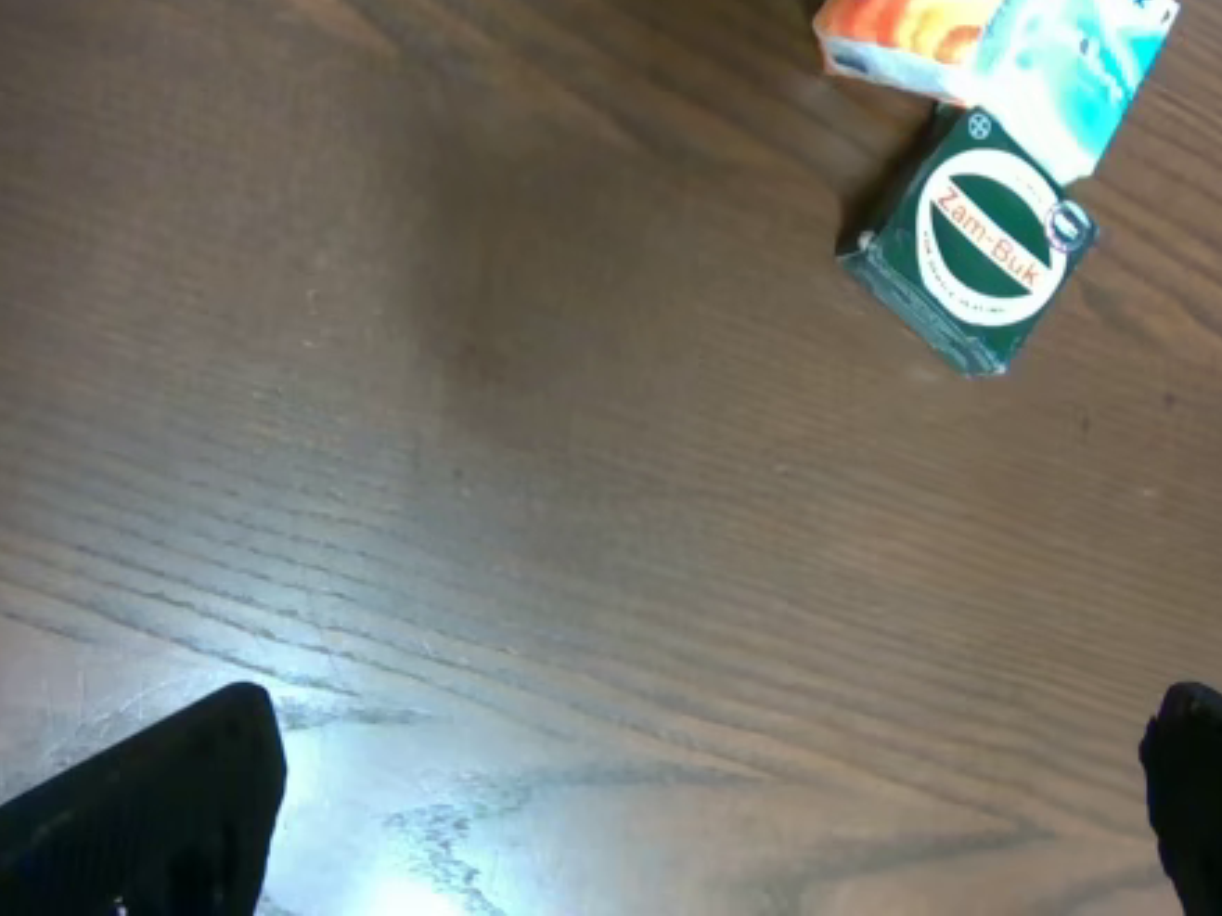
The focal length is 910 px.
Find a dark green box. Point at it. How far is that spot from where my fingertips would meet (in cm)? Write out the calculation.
Where the fingertips would meet: at (696, 737), depth: about 9.5 cm
Dark green box: at (967, 251), depth: about 28.5 cm
Forward = object depth - fingertip depth = 28.5 - 9.5 = 19.0 cm
Right of the fingertips: about 8.3 cm
Down from the fingertips: about -8.6 cm
Total distance = sqrt(forward^2 + right^2 + down^2) = sqrt(19.0^2 + 8.3^2 + (-8.6)^2) = 22.4 cm
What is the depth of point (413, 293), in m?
0.26
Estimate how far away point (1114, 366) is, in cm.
32.8
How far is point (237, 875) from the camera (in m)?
0.09
